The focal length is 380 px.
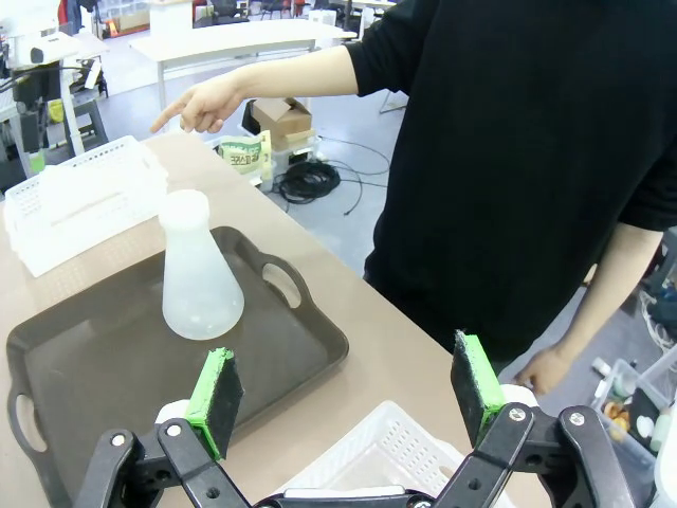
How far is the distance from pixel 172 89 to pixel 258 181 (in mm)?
2215

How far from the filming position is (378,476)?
0.35 m

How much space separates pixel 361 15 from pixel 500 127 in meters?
4.79

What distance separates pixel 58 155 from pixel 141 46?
1.37 m

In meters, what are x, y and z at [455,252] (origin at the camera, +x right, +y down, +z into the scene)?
(0.149, -0.014, 0.480)

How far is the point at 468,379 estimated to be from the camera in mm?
113

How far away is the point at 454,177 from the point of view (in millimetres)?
438

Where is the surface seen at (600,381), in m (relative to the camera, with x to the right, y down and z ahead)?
(1.104, 0.499, 1.309)

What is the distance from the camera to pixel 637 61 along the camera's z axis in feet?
0.83

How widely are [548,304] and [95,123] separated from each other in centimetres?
284.2

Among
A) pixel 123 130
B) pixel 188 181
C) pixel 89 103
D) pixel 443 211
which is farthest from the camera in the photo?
pixel 123 130

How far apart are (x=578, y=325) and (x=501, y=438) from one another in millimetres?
500

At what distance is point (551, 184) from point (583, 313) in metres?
0.22

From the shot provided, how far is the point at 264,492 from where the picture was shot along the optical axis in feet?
1.07

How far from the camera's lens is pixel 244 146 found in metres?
1.75

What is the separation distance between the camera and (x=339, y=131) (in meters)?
2.68

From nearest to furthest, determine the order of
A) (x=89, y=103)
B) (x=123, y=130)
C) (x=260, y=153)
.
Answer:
(x=260, y=153)
(x=89, y=103)
(x=123, y=130)

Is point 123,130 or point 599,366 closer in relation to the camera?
point 599,366

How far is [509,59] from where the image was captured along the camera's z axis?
0.34 meters

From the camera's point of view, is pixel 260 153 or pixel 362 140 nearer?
pixel 260 153

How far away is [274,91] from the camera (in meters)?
0.51

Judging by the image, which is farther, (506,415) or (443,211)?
(443,211)

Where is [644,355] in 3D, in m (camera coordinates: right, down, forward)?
(1.495, 0.448, 1.416)
